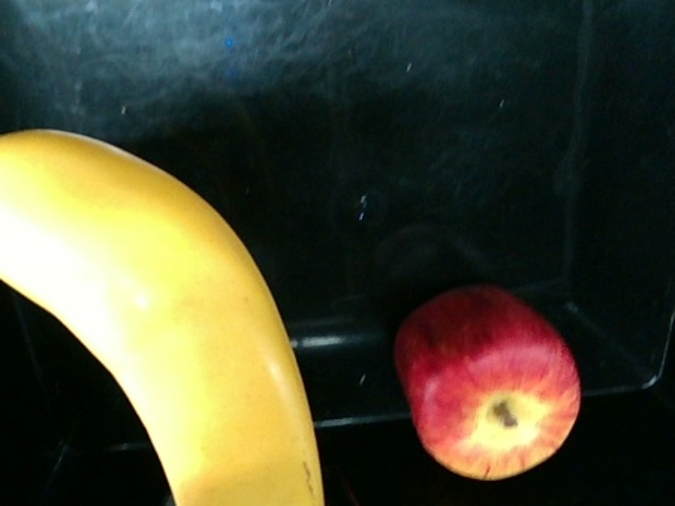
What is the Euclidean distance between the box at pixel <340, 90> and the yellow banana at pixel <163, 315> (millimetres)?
That's roughly 143 millimetres.

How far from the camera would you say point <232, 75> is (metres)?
It's about 0.216 metres away.

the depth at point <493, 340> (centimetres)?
Close to 21.4 centimetres.

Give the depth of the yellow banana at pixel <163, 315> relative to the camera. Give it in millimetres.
It's roughly 106 millimetres from the lens.

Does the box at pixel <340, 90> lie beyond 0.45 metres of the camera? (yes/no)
No

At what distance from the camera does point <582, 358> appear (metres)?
0.292 metres or so.

